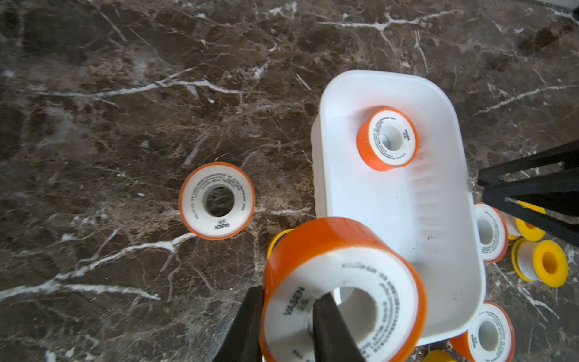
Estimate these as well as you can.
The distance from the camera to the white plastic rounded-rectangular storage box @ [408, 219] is 26.5 centimeters.
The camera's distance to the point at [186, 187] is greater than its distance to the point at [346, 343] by 13.4 centimeters.
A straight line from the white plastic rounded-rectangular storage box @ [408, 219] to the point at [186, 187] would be 26.7 centimeters long.
